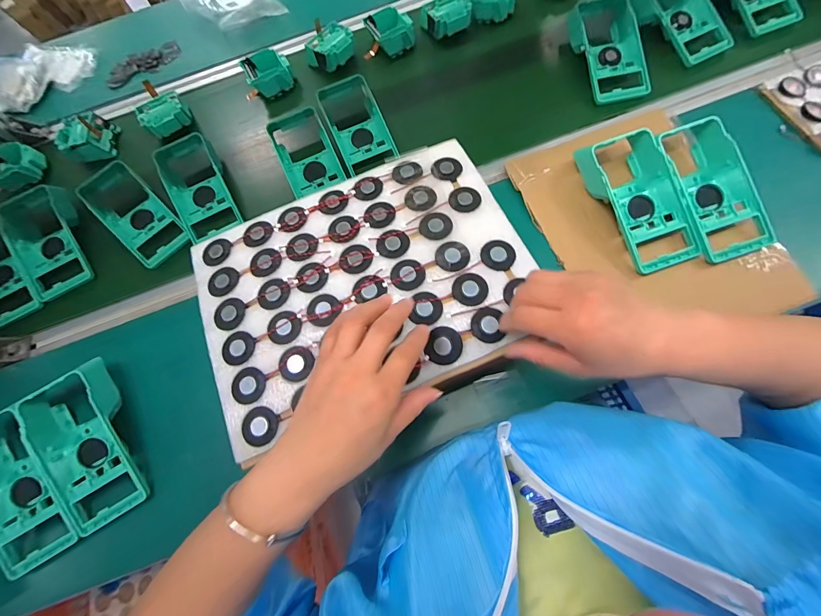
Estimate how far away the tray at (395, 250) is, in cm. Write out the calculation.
Opposite edges: (211, 366), (519, 234)
Real span ~ 33.9 cm
Span in the image = sqrt((519 - 211)**2 + (366 - 234)**2) = 335 px
Focal length ~ 350 px
Distance = focal length * real span / span in the image = 350 * 33.9 / 335 = 35.4 cm
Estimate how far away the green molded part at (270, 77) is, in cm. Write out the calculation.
Opposite edges: (258, 51), (278, 96)
Real span ~ 9.2 cm
Span in the image = sqrt((278 - 258)**2 + (96 - 51)**2) = 49 px
Distance = focal length * real span / span in the image = 350 * 9.2 / 49 = 65.7 cm
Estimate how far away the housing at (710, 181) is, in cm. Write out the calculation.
Opposite edges: (690, 123), (743, 255)
Real span ~ 17.5 cm
Span in the image = sqrt((743 - 690)**2 + (255 - 123)**2) = 142 px
Distance = focal length * real span / span in the image = 350 * 17.5 / 142 = 43.1 cm
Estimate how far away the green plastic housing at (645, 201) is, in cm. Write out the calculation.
Opposite edges: (611, 138), (663, 269)
Real span ~ 17.6 cm
Span in the image = sqrt((663 - 611)**2 + (269 - 138)**2) = 141 px
Distance = focal length * real span / span in the image = 350 * 17.6 / 141 = 43.7 cm
